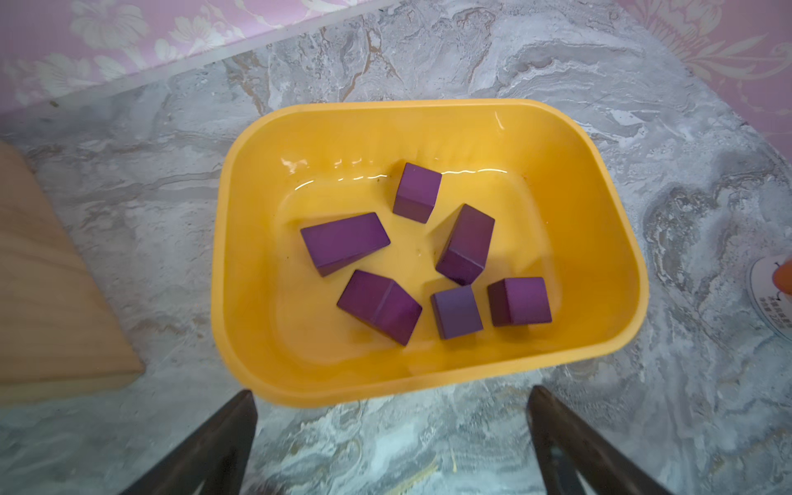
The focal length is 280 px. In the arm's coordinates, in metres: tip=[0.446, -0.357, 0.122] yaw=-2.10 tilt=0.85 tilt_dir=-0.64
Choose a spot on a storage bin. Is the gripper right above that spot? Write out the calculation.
Storage bin: pixel (240, 256)
Where the gripper would land: (382, 389)
Gap right in the image ≈ -0.081 m
Gap up in the image ≈ 0.064 m
Image right, in the arm's axes = (cos(yaw), sin(yaw)) = (cos(-2.10), sin(-2.10)) = (-0.505, -0.863)
Image up, in the arm's axes = (-sin(yaw), cos(yaw)) = (0.863, -0.505)
Move = gap right × image right + gap up × image up = -0.081 × (-0.505, -0.863) + 0.064 × (0.863, -0.505) = (0.096, 0.038) m
Goal = tip + move = (0.446, -0.357) + (0.096, 0.038) = (0.542, -0.319) m
Length of the move = √(0.096² + 0.038²) = 0.103 m
Lined up (within 0.02 m)? 0.103 ≥ 0.02, so no
